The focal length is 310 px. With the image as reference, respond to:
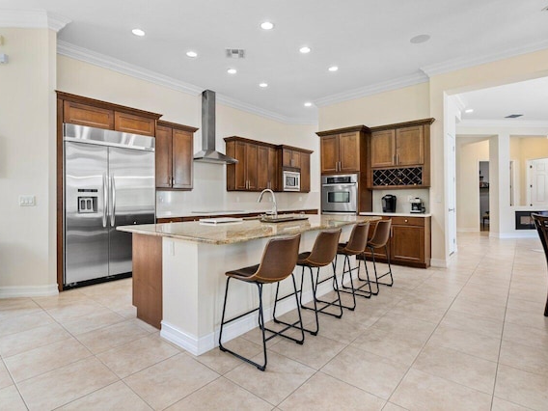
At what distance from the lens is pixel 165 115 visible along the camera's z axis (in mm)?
5331

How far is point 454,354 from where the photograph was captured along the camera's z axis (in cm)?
229

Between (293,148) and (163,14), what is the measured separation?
14.6ft

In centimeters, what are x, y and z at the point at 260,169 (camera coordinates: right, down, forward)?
(-31, -80, 678)

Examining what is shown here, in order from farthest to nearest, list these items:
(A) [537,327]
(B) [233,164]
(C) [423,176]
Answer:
(B) [233,164]
(C) [423,176]
(A) [537,327]

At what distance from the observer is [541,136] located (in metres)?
8.84

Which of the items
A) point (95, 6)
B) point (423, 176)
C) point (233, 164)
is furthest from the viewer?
point (233, 164)

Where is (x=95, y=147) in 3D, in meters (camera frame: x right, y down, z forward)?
(-2.33, -0.76, 3.92)

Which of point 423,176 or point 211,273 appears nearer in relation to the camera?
point 211,273

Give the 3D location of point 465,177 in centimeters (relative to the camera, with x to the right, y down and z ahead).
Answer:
(622, -92, 1026)

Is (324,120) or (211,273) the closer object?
(211,273)

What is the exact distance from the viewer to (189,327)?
2309mm

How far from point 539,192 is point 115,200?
1119cm

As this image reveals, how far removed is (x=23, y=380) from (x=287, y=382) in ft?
5.43

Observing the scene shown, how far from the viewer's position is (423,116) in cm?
532

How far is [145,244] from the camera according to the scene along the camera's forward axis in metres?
2.78

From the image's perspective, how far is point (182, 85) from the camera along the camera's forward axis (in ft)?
18.2

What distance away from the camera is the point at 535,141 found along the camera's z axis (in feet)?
30.7

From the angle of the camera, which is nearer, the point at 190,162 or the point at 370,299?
the point at 370,299

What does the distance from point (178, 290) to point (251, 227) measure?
806 mm

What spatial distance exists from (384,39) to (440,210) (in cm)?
278

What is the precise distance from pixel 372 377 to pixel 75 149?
401 cm

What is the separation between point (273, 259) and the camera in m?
2.15
